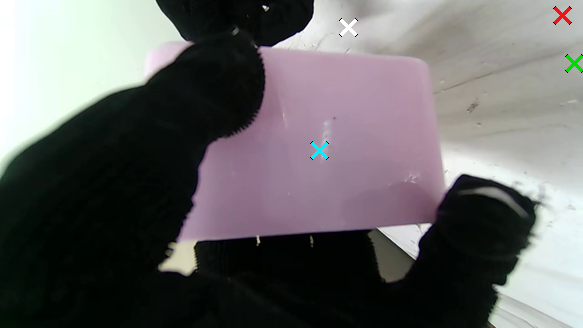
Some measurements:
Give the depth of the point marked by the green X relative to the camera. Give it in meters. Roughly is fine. 0.12 m.
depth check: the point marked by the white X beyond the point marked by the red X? Yes.
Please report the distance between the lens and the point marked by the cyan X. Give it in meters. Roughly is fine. 0.09 m.
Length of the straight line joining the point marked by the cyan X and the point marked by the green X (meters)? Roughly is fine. 0.14 m.
